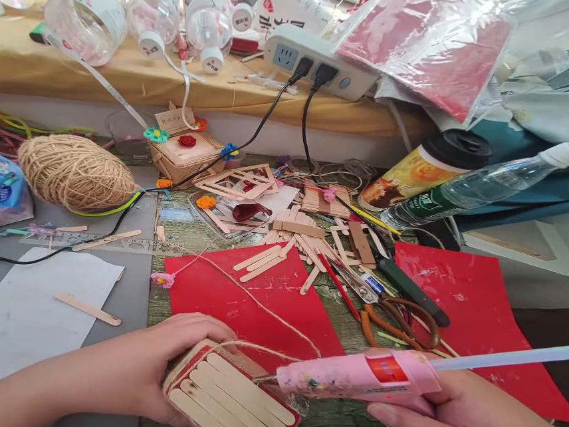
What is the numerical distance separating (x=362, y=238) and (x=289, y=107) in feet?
1.003

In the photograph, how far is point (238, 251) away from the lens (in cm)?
31.5

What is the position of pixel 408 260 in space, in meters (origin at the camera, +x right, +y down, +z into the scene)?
(0.213, 0.114, 0.435)

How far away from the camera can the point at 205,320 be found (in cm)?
19.4

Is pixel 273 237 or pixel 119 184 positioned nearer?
pixel 119 184

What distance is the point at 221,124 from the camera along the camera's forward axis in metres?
0.406

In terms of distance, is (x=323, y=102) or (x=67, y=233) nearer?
(x=67, y=233)

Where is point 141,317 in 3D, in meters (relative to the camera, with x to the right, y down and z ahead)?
(-0.174, 0.171, 0.213)

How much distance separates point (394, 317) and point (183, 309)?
0.317 metres

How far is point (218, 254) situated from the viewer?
0.300m

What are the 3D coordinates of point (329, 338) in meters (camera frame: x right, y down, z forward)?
(0.061, 0.229, 0.296)

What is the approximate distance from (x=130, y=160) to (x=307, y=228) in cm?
35.6

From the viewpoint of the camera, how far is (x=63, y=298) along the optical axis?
0.188 meters

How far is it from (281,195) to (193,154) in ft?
0.584

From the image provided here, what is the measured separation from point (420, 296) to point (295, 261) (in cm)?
20.8

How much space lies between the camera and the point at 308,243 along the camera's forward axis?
36.8 centimetres

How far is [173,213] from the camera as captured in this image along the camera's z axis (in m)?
0.319

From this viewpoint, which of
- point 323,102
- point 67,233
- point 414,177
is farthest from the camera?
point 414,177

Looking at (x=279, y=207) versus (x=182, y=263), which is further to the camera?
(x=279, y=207)

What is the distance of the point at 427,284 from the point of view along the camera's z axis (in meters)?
0.423

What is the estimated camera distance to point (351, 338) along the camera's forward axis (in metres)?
0.313

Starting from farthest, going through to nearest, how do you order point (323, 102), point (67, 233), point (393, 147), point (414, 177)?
point (393, 147), point (414, 177), point (323, 102), point (67, 233)

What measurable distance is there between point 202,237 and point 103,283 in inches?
6.16
